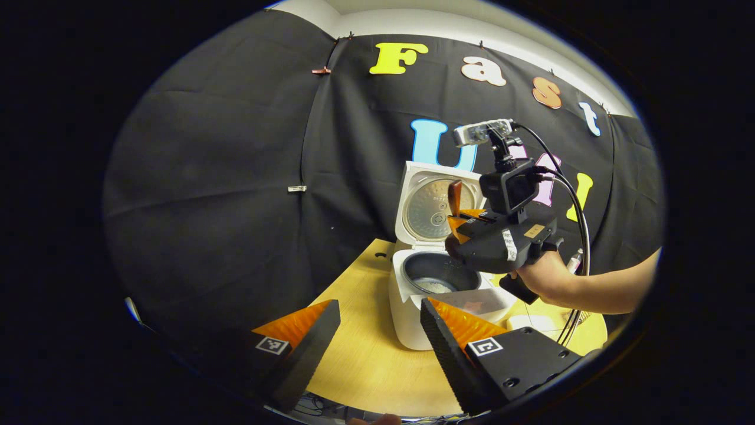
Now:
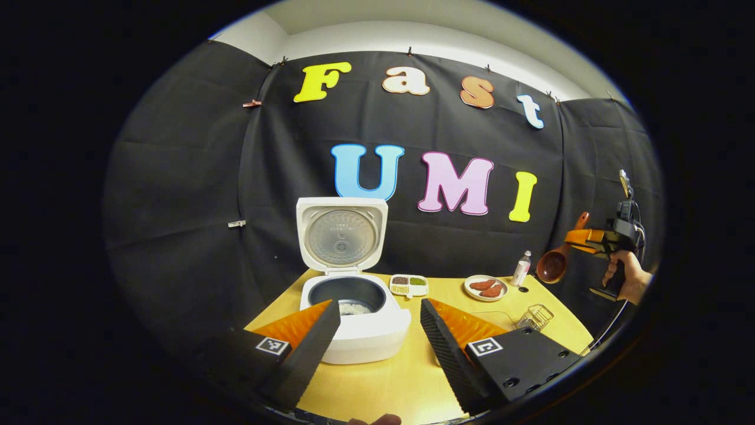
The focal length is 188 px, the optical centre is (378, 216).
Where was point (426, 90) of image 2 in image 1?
[503, 82]
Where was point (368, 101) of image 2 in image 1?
[448, 83]
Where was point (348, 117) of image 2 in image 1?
[429, 95]
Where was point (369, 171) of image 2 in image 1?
[449, 149]
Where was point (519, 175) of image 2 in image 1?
[579, 175]
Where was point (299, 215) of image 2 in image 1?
[408, 178]
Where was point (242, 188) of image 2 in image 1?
[306, 153]
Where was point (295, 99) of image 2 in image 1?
[371, 70]
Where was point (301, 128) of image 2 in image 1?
[378, 99]
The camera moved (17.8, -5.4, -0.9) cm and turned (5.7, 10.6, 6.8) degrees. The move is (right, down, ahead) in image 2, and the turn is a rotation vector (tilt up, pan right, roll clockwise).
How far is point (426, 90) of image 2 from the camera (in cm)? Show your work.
Same point in image 1: (503, 82)
Lens distortion: too large to triangulate
Depth: about 72.5 cm
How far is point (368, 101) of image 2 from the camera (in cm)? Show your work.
Same point in image 1: (448, 83)
Lens distortion: too large to triangulate
Depth: about 76.4 cm
